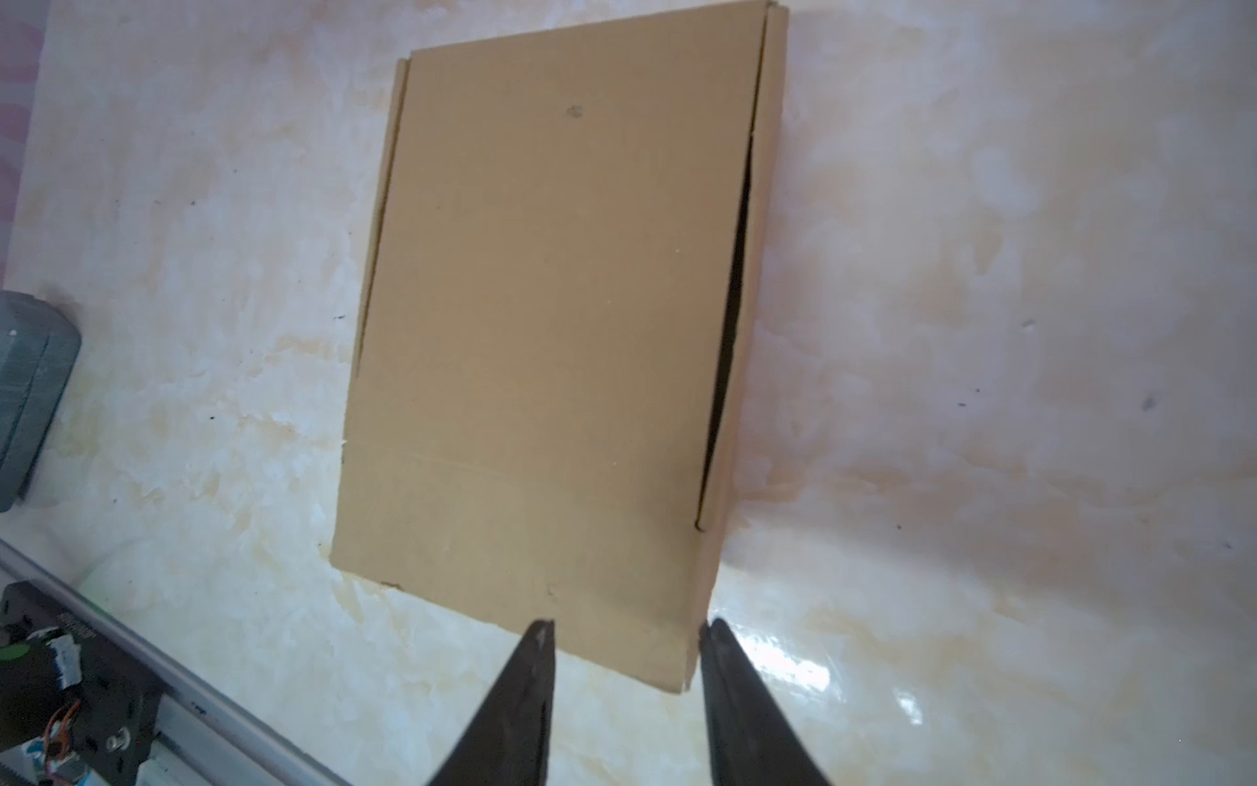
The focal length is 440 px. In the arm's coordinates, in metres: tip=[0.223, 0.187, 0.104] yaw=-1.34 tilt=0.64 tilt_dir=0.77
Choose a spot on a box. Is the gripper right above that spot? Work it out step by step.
Box: at (558, 306)
Where the gripper would land: (670, 580)
Offset right in the image ~ -0.039 m
Offset up in the image ~ 0.083 m
Image right, in the arm's axes = (cos(yaw), sin(yaw)) = (cos(-1.34), sin(-1.34)) = (0.229, -0.973)
Image up, in the arm's axes = (-sin(yaw), cos(yaw)) = (0.973, 0.229)
Move = offset right * image right + offset up * image up = -0.039 * (0.229, -0.973) + 0.083 * (0.973, 0.229) = (0.072, 0.057) m
Target = tip + move = (0.223, 0.187) + (0.072, 0.057) = (0.295, 0.244) m
Distance to move = sqrt(0.072**2 + 0.057**2) = 0.092 m
Lined up (within 0.02 m)? 0.092 >= 0.02, so no
